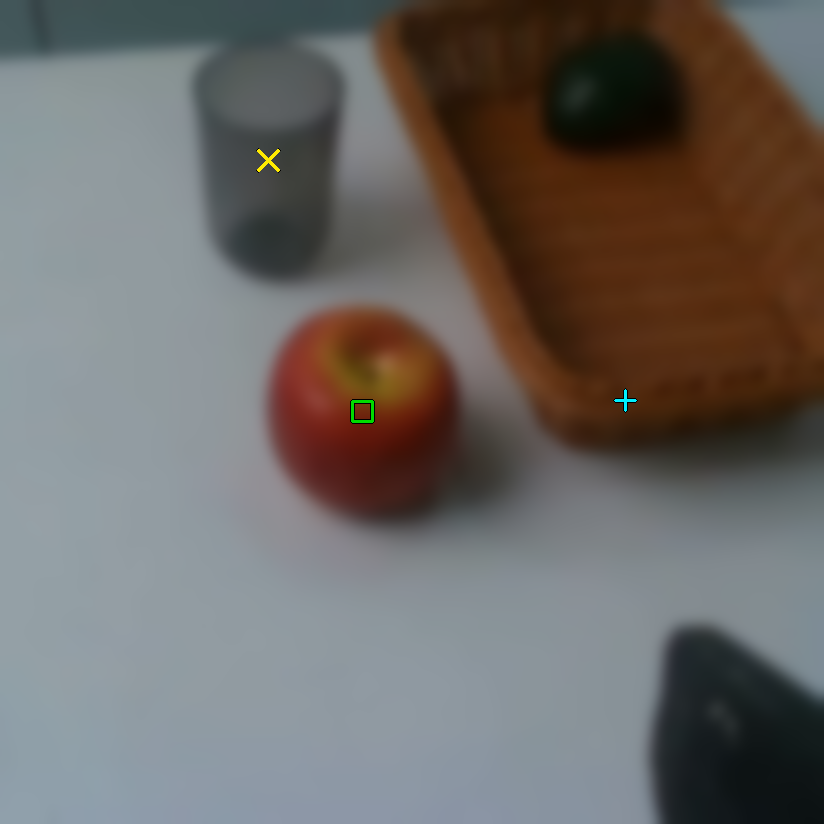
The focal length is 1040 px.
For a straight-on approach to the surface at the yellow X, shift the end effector 1.1 cm to the left and 0.1 cm up.
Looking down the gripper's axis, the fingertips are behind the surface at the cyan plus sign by 25.9 cm.
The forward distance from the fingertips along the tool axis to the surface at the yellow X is 35.8 cm.
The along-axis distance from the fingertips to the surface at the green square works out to 25.1 cm.
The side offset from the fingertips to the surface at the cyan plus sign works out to 12.4 cm to the right.
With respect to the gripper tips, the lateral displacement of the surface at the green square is 2.5 cm to the right.
